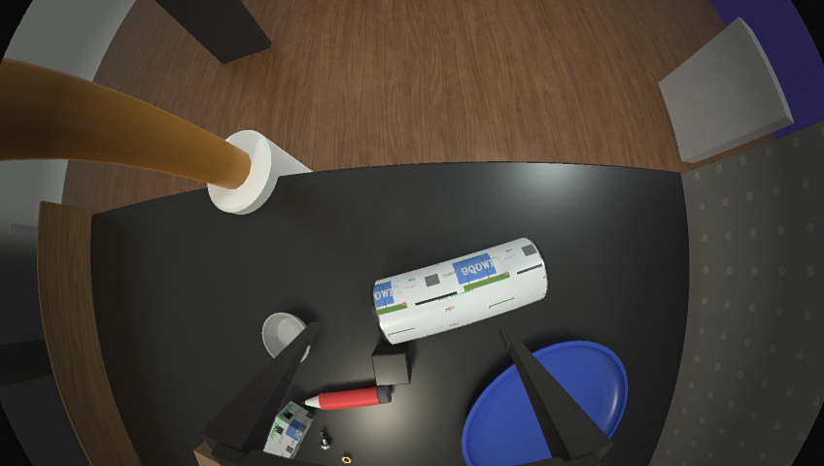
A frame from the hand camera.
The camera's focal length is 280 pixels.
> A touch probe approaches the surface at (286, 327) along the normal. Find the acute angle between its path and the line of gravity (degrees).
0
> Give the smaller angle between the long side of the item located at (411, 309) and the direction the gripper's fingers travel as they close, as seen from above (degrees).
17
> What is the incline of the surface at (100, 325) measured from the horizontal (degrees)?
2
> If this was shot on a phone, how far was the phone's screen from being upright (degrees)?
85
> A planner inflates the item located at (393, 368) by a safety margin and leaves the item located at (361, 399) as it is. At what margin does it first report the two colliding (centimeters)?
1.1
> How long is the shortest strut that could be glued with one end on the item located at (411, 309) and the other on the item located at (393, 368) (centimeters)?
0.9
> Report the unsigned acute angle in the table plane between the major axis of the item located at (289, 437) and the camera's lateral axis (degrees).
63
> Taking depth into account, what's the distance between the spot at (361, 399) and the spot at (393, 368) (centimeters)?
5.2
